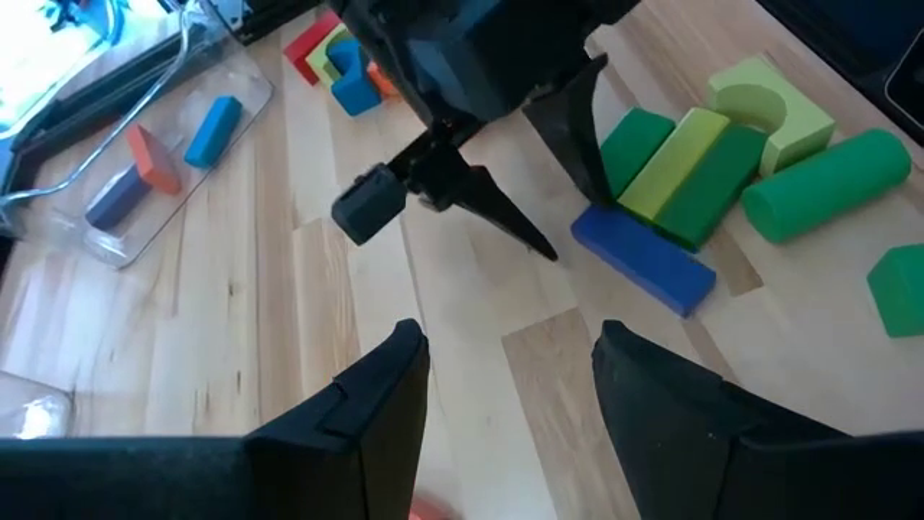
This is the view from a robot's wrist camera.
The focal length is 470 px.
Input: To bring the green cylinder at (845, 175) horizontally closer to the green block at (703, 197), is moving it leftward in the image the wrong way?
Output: No.
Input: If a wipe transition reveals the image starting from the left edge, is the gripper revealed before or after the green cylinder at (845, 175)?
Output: Before.
